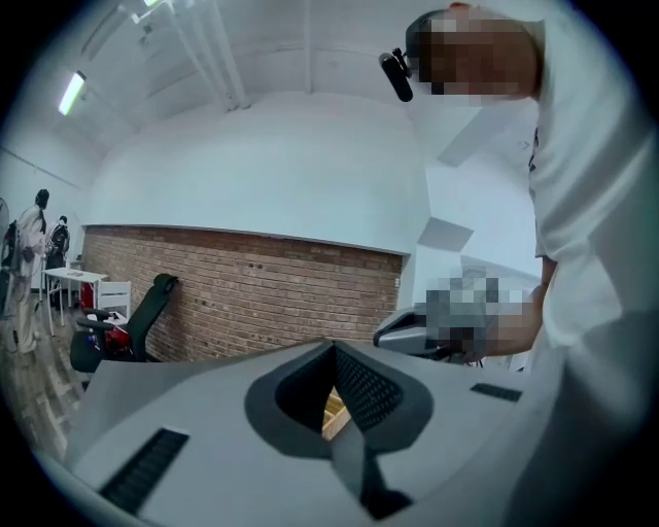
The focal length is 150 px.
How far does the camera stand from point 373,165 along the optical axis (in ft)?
3.439

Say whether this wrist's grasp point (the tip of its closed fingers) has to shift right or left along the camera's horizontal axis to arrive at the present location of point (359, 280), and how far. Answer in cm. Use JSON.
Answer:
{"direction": "right", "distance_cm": 20.1}

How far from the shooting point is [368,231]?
1000 mm

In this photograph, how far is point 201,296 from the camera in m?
1.009

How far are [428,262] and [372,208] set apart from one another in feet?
1.770

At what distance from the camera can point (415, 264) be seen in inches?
37.38

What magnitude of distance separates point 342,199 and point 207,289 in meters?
1.225

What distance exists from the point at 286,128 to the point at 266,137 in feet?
0.638

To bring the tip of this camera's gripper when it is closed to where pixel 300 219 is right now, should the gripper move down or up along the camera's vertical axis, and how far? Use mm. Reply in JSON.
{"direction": "up", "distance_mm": 349}

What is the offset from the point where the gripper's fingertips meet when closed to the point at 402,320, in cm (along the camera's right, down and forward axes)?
(10.0, 3.2, 10.6)

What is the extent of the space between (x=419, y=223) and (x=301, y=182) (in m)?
0.857

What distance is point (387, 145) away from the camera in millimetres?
1078

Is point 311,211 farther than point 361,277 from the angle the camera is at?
No

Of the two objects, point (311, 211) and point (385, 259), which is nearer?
point (311, 211)

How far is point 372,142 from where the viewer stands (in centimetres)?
107.1

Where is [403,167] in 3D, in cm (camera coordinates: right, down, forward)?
(58.2, -78.9, 106.5)

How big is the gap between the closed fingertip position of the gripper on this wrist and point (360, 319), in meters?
1.051

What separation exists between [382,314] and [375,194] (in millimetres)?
882

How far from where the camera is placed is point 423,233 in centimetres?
90.3

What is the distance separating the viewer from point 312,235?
3.204 ft

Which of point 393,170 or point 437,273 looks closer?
point 437,273

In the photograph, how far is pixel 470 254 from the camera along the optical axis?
1048mm

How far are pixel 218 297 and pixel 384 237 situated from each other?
1293 millimetres

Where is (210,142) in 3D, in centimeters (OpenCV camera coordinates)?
(-112.3, -114.5, 100.1)

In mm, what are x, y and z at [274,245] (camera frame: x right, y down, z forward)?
(-411, -141, 1085)
